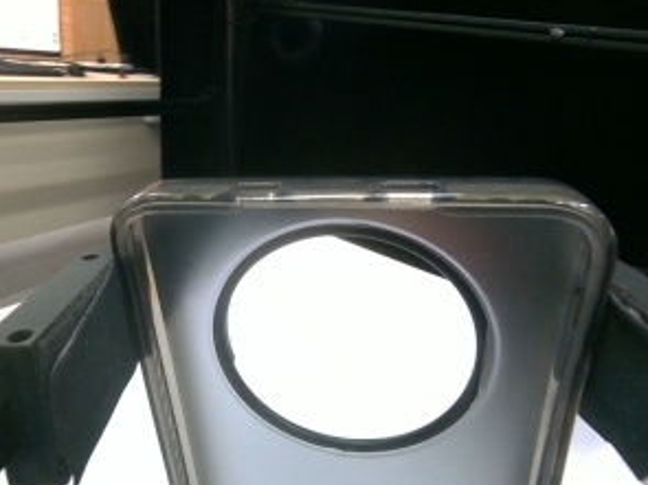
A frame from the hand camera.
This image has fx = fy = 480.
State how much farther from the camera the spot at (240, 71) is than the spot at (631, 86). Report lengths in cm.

43.3 centimeters.

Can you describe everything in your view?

A translucent phone case with a large, black-rimmed round opening is held between two dark gripper fingers. Bright white shows through the opening, and behind the case is a large, nearly black surface. At the upper left there is a pale surface with some dark items on it, next to something orange-brown.

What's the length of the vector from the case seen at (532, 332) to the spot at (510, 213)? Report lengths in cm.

2.1 centimeters.

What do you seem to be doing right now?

Holding a clear phone case

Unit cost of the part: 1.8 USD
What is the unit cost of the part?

The part costs 1.8 USD per unit.

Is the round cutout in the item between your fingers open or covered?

Open

